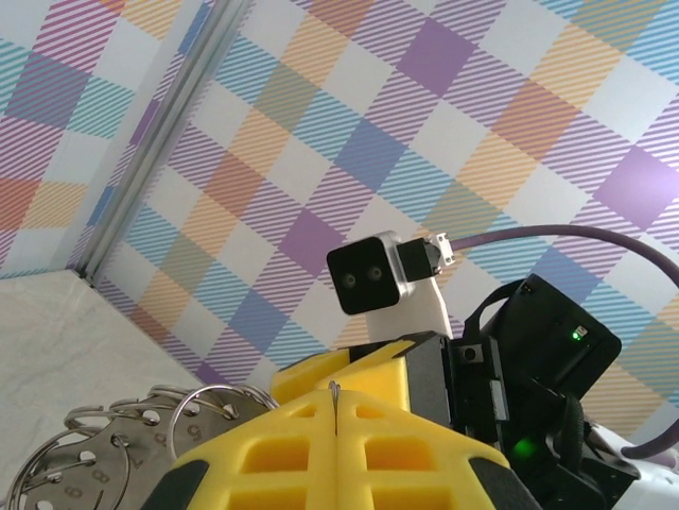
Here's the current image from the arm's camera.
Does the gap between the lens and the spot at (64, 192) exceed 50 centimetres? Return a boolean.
true

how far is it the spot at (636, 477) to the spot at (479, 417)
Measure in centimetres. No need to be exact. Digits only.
16

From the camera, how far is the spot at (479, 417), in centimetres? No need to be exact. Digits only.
19

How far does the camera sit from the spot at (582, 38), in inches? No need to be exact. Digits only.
23

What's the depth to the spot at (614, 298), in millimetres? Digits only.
610

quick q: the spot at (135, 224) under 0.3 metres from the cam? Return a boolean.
false

